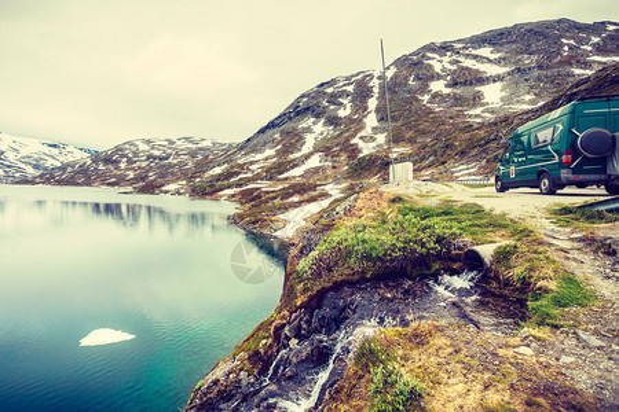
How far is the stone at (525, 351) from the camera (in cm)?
503.1
